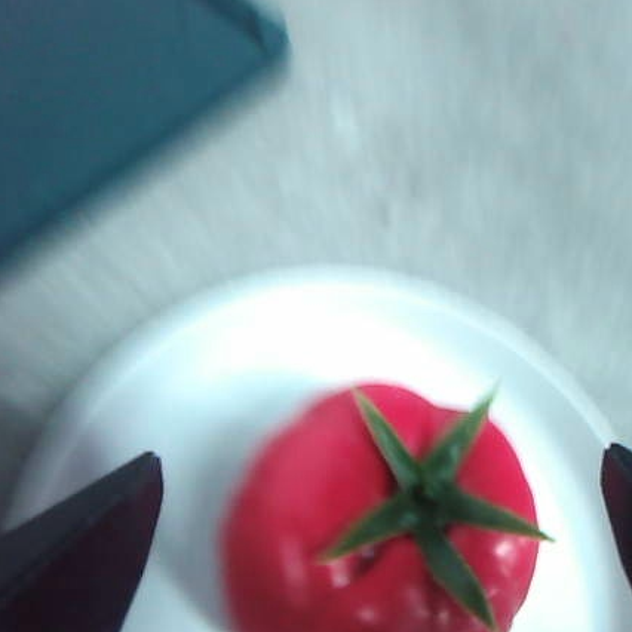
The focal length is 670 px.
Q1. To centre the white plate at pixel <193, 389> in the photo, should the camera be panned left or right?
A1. Left.

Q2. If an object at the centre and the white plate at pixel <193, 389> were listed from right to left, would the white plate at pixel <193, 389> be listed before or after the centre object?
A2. After.

